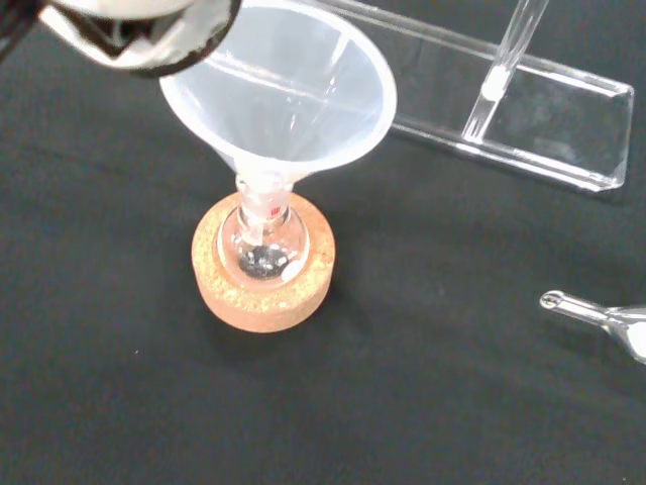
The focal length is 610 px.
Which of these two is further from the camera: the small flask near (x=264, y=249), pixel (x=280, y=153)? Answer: the small flask near (x=264, y=249)
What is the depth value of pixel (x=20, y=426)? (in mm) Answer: 314 millimeters
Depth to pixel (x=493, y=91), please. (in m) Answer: 0.445 meters
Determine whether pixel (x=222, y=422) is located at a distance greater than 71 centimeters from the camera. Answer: no
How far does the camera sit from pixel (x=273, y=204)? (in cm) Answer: 29.5 centimeters
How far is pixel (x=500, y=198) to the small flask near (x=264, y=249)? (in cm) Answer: 17.4 centimeters
